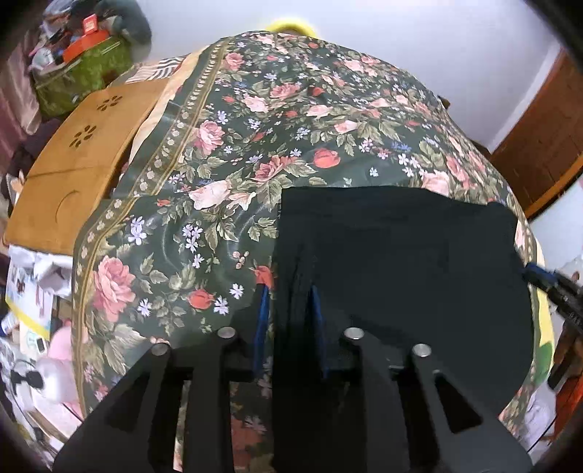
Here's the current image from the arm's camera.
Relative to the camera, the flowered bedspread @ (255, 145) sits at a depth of 31.8 cm.
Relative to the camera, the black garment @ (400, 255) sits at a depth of 15.2 cm.
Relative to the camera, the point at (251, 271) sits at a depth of 16.9 cm.
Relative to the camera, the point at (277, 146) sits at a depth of 28.0 cm.
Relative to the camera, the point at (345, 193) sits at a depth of 18.5 cm.
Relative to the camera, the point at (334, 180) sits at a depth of 20.2 cm.
